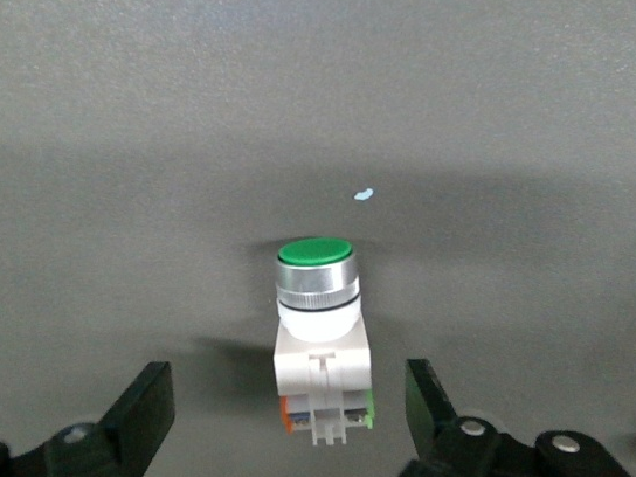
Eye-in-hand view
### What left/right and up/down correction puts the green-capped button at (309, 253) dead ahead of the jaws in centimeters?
Approximately 0.7 centimeters right and 5.3 centimeters up.

